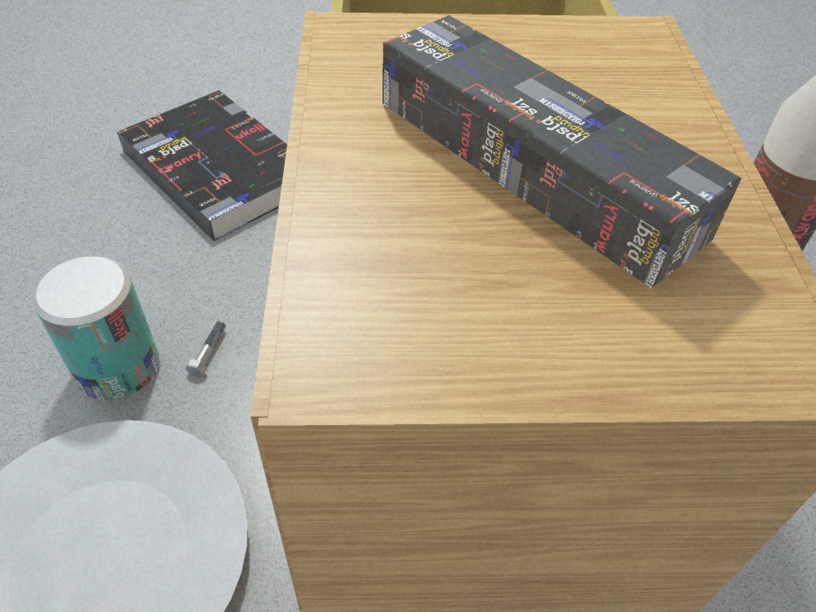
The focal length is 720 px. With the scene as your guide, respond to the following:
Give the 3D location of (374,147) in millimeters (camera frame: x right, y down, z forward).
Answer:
(-17, -80, 365)

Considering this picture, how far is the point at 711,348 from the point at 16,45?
1.06 meters

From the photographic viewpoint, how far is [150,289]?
71.7 cm

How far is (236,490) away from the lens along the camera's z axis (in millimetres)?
557

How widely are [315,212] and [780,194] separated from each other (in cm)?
48.8

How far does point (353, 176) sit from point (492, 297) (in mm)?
99

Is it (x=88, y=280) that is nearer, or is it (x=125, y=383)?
(x=88, y=280)

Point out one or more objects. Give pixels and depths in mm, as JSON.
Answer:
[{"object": "can", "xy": [98, 326], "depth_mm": 558}, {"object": "book", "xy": [211, 161], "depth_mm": 806}]

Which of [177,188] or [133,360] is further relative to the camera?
[177,188]

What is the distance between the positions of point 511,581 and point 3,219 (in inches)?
26.59

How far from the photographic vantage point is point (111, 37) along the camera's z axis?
1.03 meters

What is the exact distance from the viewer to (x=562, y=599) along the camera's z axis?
15.71 inches

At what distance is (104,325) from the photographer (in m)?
0.56

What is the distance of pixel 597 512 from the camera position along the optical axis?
317 millimetres

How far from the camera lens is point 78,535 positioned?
0.55m

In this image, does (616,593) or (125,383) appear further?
(125,383)

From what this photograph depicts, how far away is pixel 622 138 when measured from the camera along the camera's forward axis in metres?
0.31

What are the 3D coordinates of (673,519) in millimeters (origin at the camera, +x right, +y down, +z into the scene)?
(120, 96, 325)
